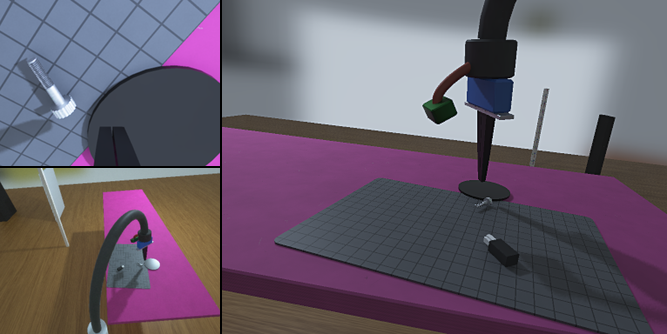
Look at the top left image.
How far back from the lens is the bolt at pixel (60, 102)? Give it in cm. 15.6 cm
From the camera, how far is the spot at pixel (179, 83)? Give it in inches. 6.6 in
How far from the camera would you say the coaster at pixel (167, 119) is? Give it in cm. 18.0 cm
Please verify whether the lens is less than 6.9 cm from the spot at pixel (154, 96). no
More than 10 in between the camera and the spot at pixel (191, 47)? no
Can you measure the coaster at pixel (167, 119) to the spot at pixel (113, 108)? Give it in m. 0.038 m
